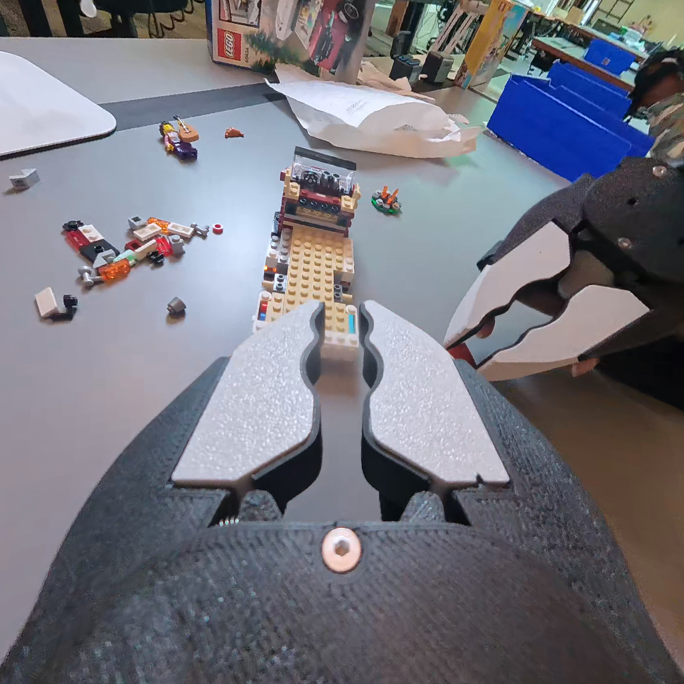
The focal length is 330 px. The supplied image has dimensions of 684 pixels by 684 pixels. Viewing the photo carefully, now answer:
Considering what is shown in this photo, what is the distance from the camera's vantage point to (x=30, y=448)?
14.5cm

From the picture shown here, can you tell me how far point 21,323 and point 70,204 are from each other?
10.5 centimetres

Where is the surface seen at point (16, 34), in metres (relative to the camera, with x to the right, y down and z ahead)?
(-1.571, -1.494, 1.506)

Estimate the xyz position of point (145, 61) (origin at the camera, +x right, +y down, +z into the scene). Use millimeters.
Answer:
(-240, -344, 380)

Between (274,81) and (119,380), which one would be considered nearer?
(119,380)

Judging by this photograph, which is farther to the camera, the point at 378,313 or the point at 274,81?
the point at 274,81

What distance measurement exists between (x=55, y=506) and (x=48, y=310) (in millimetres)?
102

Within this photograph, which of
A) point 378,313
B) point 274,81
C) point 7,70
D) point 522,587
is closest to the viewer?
point 522,587

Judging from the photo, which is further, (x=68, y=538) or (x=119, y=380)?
(x=119, y=380)

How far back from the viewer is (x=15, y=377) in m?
0.158

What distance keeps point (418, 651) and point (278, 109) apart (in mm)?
509

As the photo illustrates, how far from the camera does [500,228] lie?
382mm

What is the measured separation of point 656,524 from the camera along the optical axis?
0.209 meters

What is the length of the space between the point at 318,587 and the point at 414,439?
3.4 cm

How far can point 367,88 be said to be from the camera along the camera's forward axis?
17.56 inches

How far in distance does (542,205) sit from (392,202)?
17.6cm

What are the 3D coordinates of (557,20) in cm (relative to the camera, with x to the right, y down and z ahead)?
(306.2, -459.0, 437.3)

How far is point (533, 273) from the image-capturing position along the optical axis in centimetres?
18.1

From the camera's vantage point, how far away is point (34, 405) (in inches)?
6.07

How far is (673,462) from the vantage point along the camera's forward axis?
24.3 cm

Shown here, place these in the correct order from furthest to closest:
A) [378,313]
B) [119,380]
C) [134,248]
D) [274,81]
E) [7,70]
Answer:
[274,81], [7,70], [134,248], [119,380], [378,313]

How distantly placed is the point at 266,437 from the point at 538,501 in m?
0.055

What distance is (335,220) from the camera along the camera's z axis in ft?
0.809
